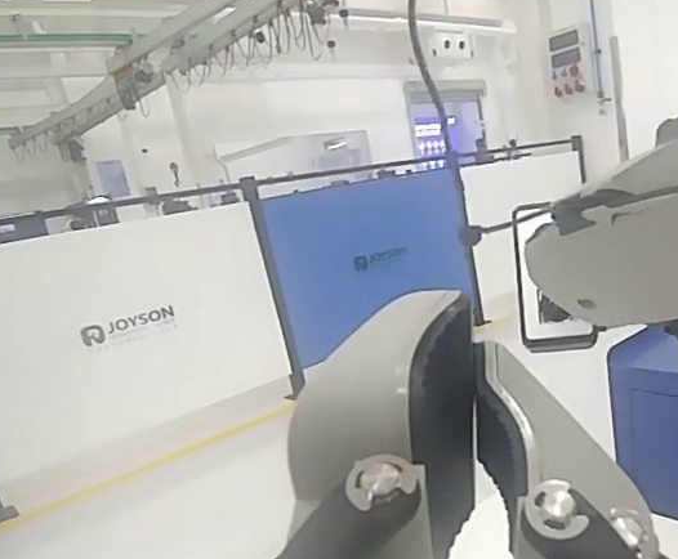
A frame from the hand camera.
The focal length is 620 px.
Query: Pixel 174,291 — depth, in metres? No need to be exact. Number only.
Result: 3.17
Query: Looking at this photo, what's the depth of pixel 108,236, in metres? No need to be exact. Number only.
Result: 3.00
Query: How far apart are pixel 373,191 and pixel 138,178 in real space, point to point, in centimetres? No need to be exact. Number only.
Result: 285
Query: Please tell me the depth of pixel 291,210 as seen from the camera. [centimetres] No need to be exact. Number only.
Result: 348
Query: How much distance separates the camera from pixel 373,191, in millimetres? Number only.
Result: 3754
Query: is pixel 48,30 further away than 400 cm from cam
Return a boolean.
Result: True
